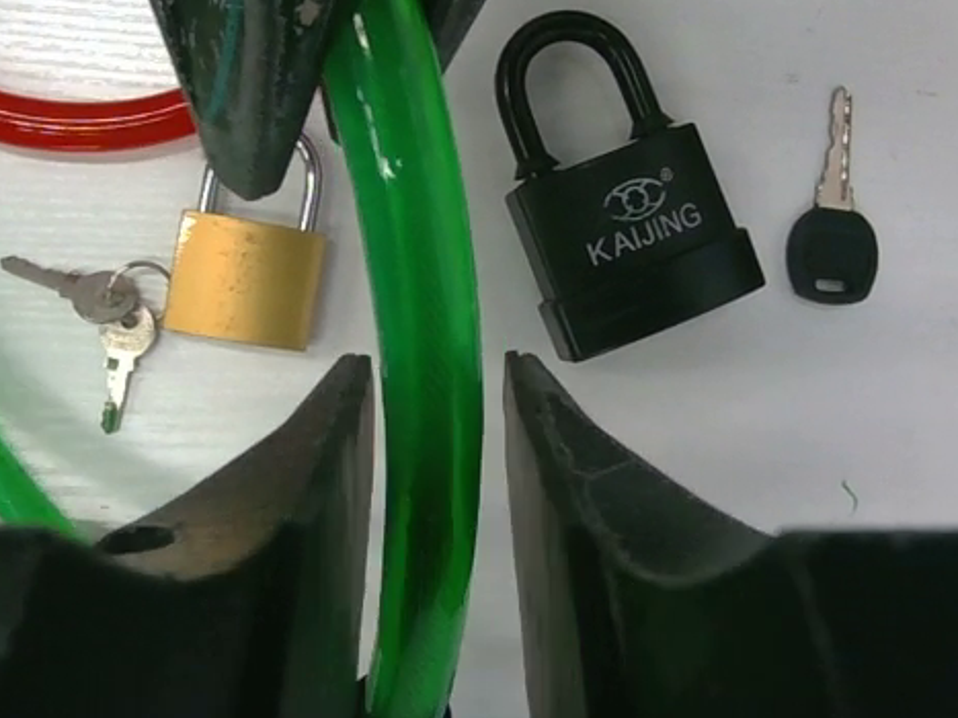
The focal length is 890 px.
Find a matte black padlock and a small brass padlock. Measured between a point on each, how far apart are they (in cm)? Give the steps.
Matte black padlock: pixel (630, 241), depth ≈ 22.3 cm
Small brass padlock: pixel (245, 277), depth ≈ 22.3 cm
Offset across the image ≈ 9.7 cm
Depth offset = 22.3 - 22.3 = 0.0 cm
Distance = sqrt(offset across the image^2 + depth offset^2) = sqrt(9.7^2 + 0.0^2) = 9.7 cm
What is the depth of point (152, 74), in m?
0.230
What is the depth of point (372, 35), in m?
0.091
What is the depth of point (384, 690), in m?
0.119
